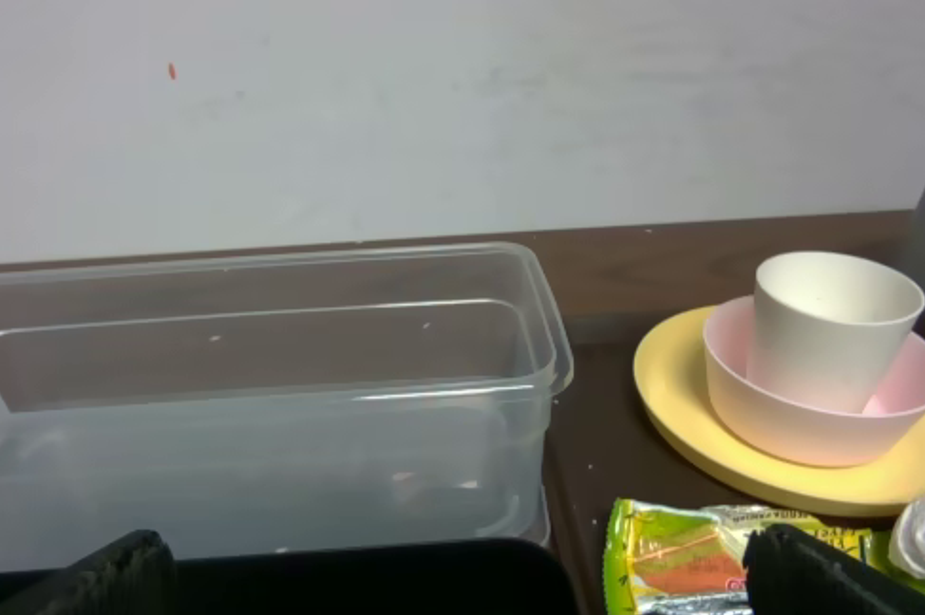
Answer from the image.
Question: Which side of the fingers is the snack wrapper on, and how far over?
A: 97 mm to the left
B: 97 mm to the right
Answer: B

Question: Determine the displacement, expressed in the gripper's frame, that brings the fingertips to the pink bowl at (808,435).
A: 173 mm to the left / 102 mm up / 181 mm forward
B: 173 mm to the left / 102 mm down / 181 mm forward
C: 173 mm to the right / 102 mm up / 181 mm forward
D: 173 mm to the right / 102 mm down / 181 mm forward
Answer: D

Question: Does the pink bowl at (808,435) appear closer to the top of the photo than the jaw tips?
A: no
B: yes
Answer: B

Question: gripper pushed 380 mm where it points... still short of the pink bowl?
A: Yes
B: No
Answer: B

